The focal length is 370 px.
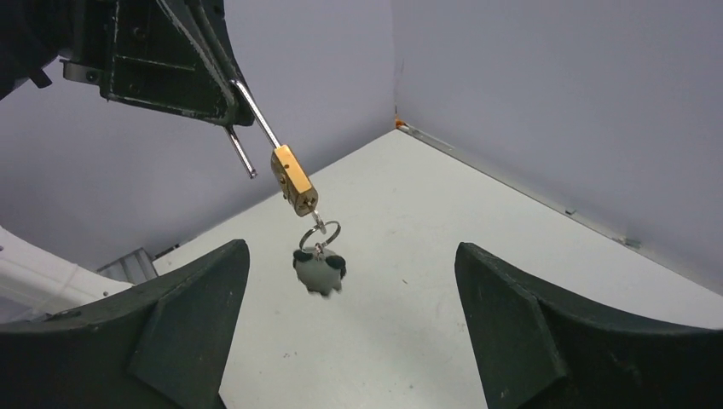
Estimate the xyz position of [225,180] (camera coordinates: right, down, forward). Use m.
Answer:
(-0.299, -0.053, 0.831)

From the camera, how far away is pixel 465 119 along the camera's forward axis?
2.929 feet

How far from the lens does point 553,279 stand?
2.116ft

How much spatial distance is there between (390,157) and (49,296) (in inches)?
28.67

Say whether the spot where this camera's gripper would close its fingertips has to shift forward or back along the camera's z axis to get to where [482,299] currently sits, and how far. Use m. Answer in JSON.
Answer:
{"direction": "back", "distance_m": 0.031}

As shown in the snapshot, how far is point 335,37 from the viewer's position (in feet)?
2.737

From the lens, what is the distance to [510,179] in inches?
33.56

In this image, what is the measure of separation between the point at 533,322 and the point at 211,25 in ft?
0.693

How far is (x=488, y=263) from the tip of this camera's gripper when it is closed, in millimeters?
55

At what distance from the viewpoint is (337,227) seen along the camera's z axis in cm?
78.5

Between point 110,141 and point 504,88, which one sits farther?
point 504,88

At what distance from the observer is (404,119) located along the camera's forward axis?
1.082 meters

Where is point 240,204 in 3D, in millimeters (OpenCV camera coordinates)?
(-284, 0, 892)

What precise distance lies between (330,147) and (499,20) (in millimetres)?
493

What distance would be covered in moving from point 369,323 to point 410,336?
7.1cm

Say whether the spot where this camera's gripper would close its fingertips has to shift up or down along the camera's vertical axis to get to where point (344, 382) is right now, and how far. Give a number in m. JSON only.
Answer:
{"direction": "down", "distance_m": 0.247}

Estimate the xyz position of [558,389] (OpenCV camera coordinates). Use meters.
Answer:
(0.041, 0.038, 0.075)

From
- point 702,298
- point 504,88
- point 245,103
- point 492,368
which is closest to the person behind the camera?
point 492,368

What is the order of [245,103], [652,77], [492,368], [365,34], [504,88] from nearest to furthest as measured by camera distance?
[492,368] < [245,103] < [652,77] < [504,88] < [365,34]

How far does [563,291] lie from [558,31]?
2.231ft

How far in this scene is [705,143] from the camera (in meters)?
0.539

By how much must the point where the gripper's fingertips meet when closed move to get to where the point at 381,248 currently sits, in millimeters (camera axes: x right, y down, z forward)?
(48, 70, 586)

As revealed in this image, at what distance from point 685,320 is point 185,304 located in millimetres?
747

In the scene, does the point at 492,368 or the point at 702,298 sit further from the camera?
the point at 702,298

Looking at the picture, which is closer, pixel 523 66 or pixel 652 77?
pixel 652 77

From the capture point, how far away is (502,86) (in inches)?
30.08

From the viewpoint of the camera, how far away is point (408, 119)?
106.8 cm
